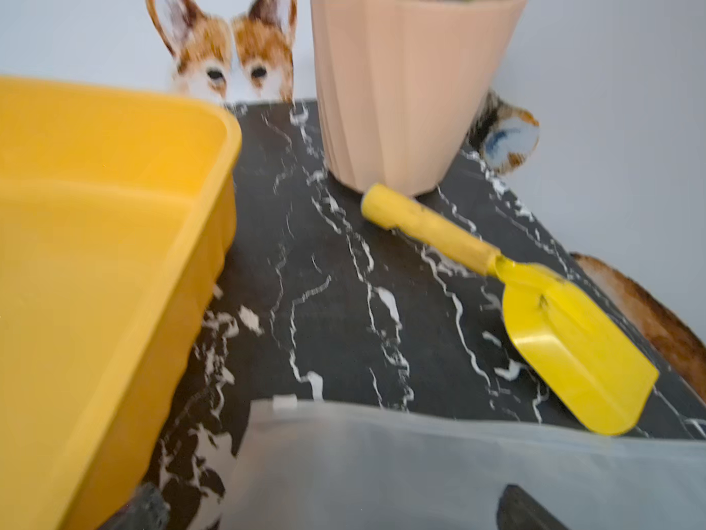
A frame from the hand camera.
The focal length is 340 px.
To line the gripper up with the yellow tray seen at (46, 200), it needs to move 20.2 cm left.
Pointing the TCP at the yellow tray means moving it in the image up.
The along-axis distance from the fingertips to the yellow tray works out to 18.2 cm.
